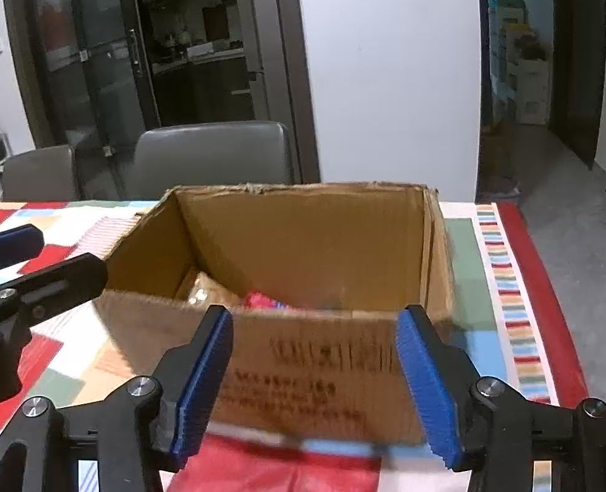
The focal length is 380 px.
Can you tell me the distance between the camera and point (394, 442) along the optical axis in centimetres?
25.4

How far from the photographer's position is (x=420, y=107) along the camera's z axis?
1179 mm

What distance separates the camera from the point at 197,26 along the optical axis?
129.72 inches

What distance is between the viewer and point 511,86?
282.4 cm

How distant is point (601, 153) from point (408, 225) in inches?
98.59

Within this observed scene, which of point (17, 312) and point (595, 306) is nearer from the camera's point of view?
point (17, 312)

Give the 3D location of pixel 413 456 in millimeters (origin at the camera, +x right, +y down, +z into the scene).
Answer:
(82, 162, 251)

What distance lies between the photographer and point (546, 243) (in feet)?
4.988

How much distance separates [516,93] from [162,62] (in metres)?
3.215

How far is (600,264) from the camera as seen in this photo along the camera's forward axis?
132.1 cm

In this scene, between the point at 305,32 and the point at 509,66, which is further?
the point at 509,66

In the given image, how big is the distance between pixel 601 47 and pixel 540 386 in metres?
2.568

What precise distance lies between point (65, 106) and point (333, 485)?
2.065 metres

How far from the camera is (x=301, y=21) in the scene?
110.0 centimetres

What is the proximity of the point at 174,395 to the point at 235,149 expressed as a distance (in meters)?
0.643

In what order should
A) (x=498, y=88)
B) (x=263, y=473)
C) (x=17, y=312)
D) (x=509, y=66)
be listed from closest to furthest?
(x=17, y=312) < (x=263, y=473) < (x=509, y=66) < (x=498, y=88)

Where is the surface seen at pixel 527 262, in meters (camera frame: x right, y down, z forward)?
(0.270, 0.025, 0.404)

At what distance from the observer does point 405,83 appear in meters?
1.144

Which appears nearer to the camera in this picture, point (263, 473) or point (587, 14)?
point (263, 473)

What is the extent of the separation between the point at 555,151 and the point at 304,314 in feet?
9.613

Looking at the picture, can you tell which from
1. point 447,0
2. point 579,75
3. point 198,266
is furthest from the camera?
point 579,75

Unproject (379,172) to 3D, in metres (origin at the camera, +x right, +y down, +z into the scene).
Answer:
(0.281, -0.268, 1.356)

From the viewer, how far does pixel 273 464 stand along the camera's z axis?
262 mm
